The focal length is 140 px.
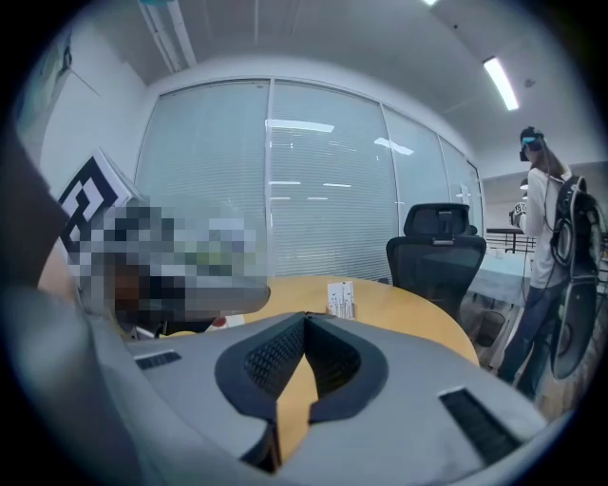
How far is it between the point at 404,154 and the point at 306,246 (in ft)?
4.59

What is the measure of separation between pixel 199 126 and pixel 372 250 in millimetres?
1665

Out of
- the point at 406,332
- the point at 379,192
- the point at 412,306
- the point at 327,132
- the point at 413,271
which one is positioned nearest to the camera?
the point at 406,332

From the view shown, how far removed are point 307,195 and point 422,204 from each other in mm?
691

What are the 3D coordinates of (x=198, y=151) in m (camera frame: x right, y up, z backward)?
(-0.741, 0.625, -0.774)

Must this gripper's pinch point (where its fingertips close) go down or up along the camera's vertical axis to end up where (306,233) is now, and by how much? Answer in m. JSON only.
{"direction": "up", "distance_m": 0.096}

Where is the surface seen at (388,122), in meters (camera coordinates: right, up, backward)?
(0.888, 1.237, -1.124)

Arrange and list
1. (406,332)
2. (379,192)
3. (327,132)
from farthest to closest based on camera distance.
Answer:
1. (379,192)
2. (327,132)
3. (406,332)

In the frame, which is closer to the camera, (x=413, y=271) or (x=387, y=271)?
(x=413, y=271)

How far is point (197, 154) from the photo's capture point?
2.540 ft

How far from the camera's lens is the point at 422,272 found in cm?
60.1

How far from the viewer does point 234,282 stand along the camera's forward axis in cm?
9.9

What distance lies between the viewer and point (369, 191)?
1.08m

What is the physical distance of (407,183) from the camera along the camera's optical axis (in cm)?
117.8

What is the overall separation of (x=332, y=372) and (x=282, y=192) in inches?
38.07

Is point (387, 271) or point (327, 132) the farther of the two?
point (387, 271)

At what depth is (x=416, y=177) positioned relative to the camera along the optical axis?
1215 mm

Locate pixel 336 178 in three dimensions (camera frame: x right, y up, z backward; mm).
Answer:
(248, 460, -1011)

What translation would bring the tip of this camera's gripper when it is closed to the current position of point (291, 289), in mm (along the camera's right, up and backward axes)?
(-59, -210, -623)

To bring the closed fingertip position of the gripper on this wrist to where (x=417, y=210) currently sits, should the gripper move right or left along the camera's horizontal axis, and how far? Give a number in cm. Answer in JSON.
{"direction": "right", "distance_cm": 54.4}

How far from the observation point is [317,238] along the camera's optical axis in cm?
99.6

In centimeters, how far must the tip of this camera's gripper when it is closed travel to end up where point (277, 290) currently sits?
66.1

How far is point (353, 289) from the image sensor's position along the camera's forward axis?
702 mm

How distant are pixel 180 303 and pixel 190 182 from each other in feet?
3.53

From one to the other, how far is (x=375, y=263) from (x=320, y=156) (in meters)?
0.96

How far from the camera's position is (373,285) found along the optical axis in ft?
2.40

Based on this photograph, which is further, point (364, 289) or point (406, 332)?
point (364, 289)
